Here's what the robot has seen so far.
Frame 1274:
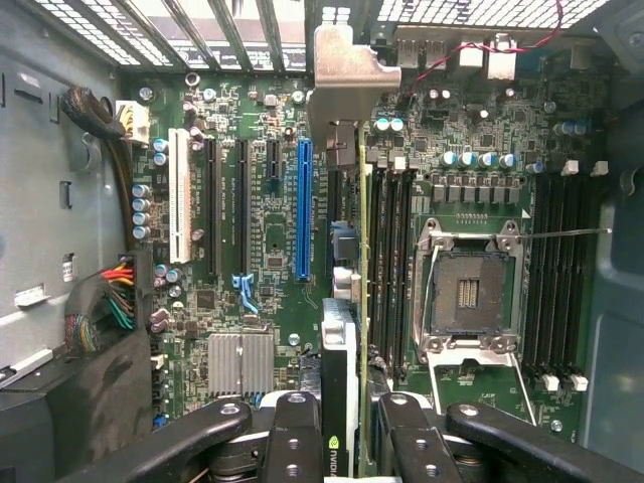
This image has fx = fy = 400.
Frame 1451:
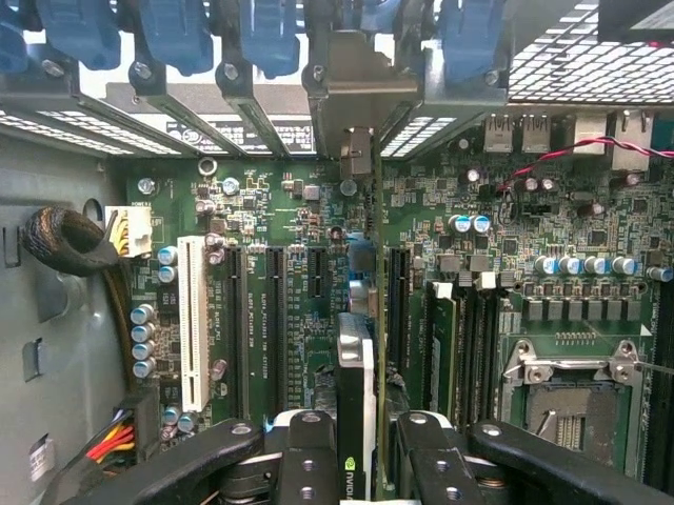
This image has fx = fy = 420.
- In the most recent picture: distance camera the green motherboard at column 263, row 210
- 8.2 inches
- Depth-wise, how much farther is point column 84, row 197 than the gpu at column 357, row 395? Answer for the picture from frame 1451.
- 2.1 inches
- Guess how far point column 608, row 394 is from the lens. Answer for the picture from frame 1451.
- 8.6 inches
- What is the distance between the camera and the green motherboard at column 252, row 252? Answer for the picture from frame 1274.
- 10.7 inches
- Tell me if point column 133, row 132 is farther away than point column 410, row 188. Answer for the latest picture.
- nope
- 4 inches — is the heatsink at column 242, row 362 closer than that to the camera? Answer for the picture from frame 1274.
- nope
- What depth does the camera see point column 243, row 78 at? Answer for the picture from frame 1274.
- 10.3 inches
